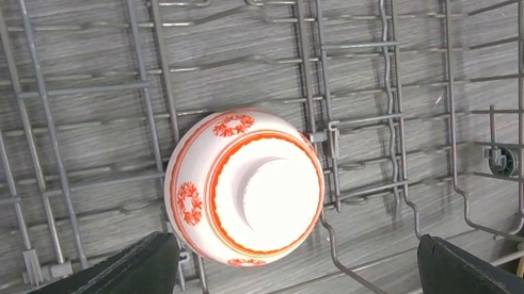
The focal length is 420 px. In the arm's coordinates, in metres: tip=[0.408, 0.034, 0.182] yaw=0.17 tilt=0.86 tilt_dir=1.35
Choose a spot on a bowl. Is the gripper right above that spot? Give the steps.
Bowl: pixel (244, 178)
Where the gripper would land: (225, 204)
Offset right in the image: about 0.011 m
Offset up in the image: about 0.015 m
Image right, in the arm's axes = (cos(yaw), sin(yaw)) = (cos(0.17), sin(0.17)) = (0.986, 0.169)
Image up, in the arm's axes = (-sin(yaw), cos(yaw)) = (-0.169, 0.986)
Move = offset right * image right + offset up * image up = 0.011 * (0.986, 0.169) + 0.015 * (-0.169, 0.986) = (0.008, 0.017) m
Goal = tip + move = (0.408, 0.034) + (0.008, 0.017) = (0.416, 0.051) m
Distance to move = sqrt(0.008^2 + 0.017^2) = 0.019 m
Lined up (within 0.02 m)? 0.019 < 0.02, so yes
